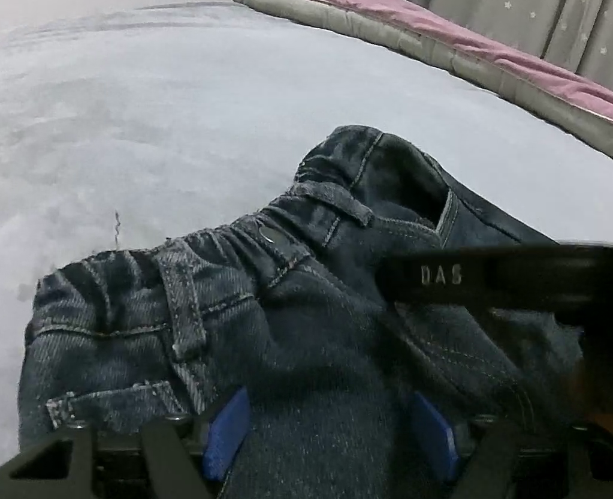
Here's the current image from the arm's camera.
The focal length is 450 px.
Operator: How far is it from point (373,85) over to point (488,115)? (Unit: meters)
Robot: Taking depth into account, point (373,85) and point (488,115) are 0.198 meters apart.
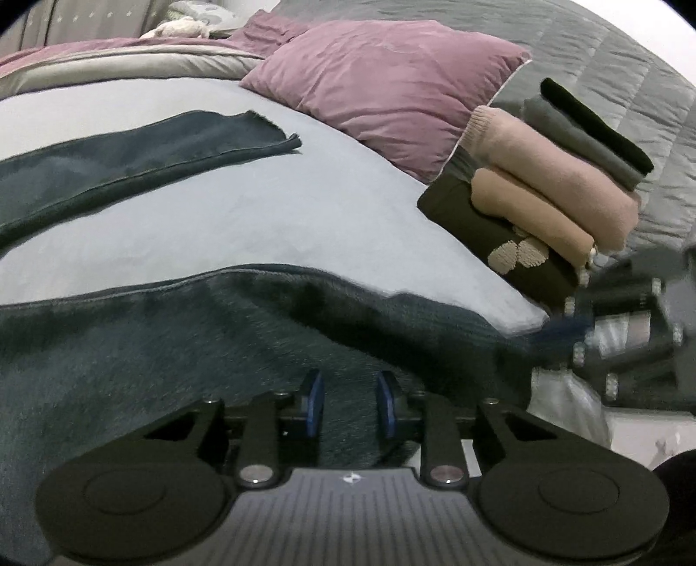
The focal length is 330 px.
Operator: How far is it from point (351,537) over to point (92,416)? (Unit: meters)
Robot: Taking depth into account, point (351,537) and point (92,416) are 0.134 meters apart.
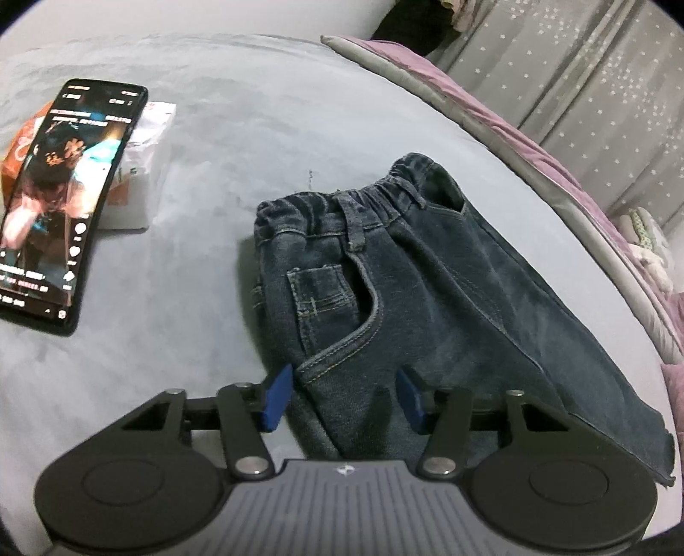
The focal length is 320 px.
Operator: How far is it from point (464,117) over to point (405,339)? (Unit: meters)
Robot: Taking depth into account, point (464,117) and point (405,339) are 0.917 meters apart.
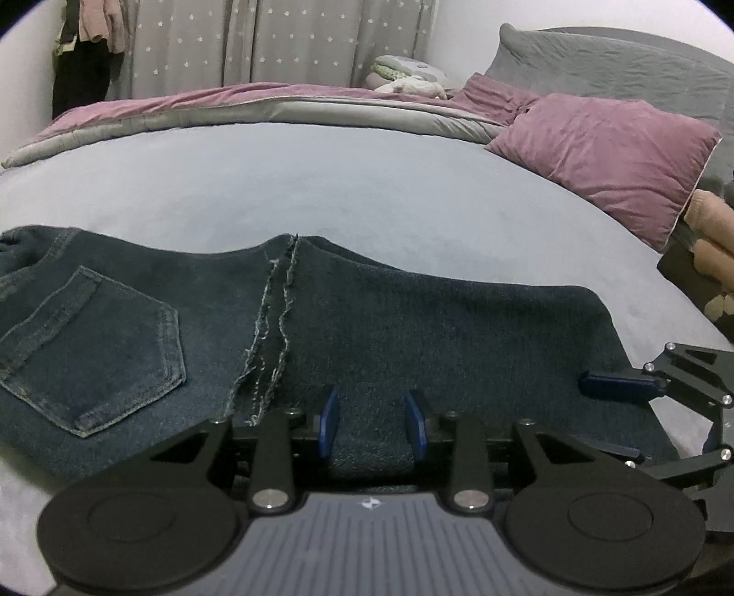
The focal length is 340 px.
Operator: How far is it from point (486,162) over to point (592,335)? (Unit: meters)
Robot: Taking depth into account, point (486,162) and point (592,335) are 0.677 meters apart.
